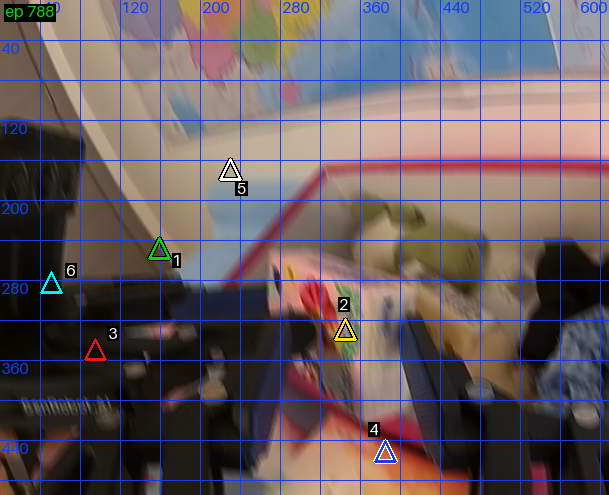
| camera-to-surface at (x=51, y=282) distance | 5.9 inches. |
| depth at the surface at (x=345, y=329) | 4.7 inches. |
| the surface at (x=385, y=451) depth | 6.2 inches. |
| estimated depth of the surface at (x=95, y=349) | 4.4 inches. |
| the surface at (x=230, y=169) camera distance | 24.1 inches. |
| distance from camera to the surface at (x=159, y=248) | 59.1 inches. |
